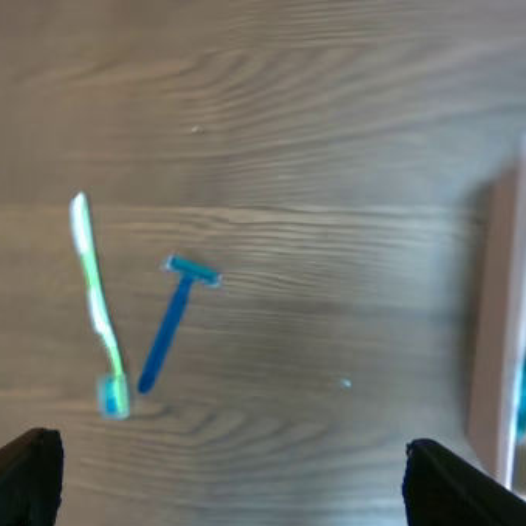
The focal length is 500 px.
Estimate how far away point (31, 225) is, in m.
0.440
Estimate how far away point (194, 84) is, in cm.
40.2
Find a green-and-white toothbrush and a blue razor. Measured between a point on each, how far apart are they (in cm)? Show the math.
Green-and-white toothbrush: at (113, 392), depth ≈ 41.9 cm
Blue razor: at (192, 271), depth ≈ 39.9 cm
Difference across the image ≈ 12.1 cm
Depth difference = 41.9 − 39.9 = 2.0 cm
Straight-line distance = √(difference across the image² + depth difference²) = √(12.1² + 2.0²) = 12.3 cm
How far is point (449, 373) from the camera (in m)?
0.354
